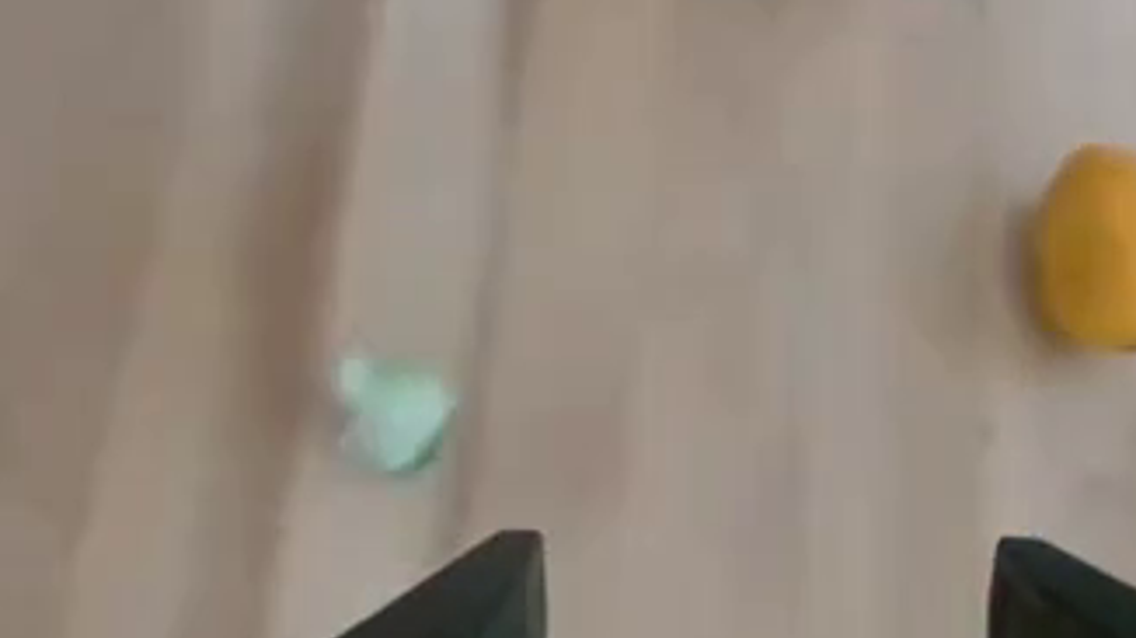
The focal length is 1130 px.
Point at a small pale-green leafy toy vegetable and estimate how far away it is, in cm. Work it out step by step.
Location: (398, 402)
Endpoints: (395, 364), (395, 472)
Apparent span = 472 - 364 = 108 px
True span ≈ 3.0 cm
Distance = focal length · true span / apparent span = 1130 · 3.0 / 108 = 31.4 cm
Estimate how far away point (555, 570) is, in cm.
32.2
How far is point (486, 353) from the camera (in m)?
0.33
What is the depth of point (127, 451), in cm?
27.7
